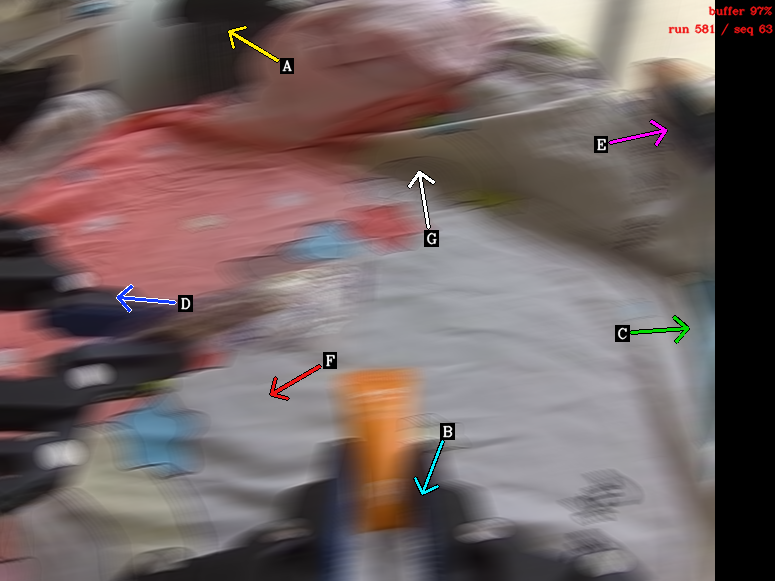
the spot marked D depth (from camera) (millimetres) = 130
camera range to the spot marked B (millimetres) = 87
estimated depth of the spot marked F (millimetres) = 258
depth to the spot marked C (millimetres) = 321
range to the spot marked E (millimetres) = 437
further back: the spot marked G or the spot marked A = spot marked A
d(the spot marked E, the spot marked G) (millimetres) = 392
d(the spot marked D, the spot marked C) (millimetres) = 480
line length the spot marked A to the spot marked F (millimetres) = 938
